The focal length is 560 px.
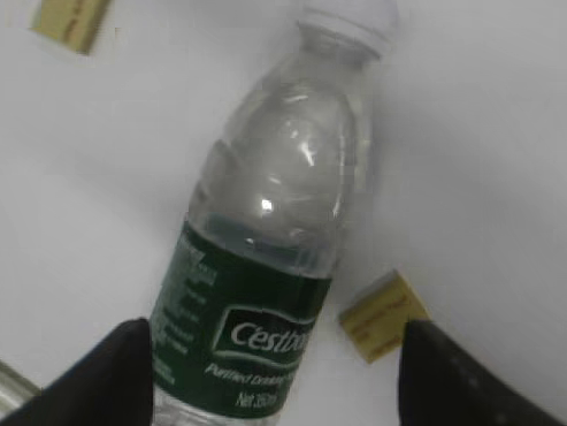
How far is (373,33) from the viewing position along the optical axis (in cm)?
18.0

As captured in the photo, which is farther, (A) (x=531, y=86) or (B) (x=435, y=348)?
(A) (x=531, y=86)

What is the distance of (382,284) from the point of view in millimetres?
236

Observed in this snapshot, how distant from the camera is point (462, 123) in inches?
8.84

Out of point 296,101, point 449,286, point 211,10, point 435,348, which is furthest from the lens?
point 449,286

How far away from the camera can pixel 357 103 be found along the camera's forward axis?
0.606 feet

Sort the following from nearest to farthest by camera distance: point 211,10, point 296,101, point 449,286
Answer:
point 296,101 → point 211,10 → point 449,286

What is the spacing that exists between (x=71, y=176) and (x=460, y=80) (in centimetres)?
15.9

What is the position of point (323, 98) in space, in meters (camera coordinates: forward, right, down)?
(0.179, 0.013, -0.036)

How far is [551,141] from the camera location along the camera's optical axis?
0.23m

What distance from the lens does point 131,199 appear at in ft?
0.76

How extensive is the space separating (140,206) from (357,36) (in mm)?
111

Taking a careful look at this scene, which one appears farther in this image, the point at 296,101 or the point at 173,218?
the point at 173,218

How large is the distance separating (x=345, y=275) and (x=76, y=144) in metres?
0.12

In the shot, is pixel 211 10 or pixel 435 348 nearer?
pixel 435 348

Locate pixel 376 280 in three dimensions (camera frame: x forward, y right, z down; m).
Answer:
(0.237, 0.039, 0.028)

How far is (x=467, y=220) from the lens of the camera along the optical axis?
23.2 cm

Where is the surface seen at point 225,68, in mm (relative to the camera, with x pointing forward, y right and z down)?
(221, -23, -57)

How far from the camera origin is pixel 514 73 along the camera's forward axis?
0.22 metres

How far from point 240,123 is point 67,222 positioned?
3.75 inches

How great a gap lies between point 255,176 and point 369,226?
0.07m

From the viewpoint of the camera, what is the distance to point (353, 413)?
0.814ft

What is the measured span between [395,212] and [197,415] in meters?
0.11
